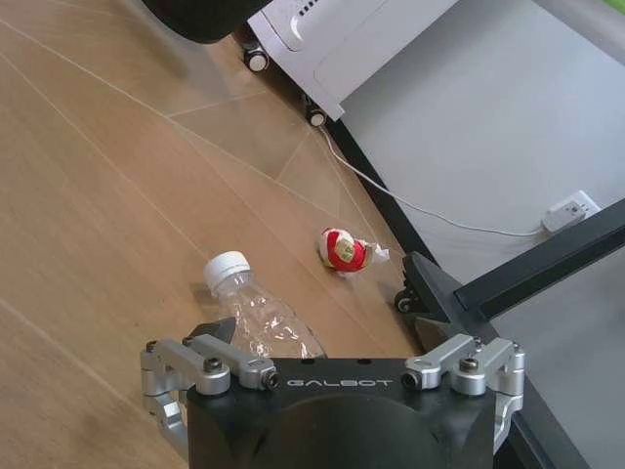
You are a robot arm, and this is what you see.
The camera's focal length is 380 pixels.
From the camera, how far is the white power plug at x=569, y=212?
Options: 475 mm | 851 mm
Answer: 851 mm
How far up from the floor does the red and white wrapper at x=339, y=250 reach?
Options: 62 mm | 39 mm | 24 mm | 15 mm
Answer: 62 mm
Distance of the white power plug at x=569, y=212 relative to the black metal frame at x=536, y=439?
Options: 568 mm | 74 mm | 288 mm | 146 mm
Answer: 568 mm
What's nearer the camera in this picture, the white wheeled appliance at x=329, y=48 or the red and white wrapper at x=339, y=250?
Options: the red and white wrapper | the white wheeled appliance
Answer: the red and white wrapper
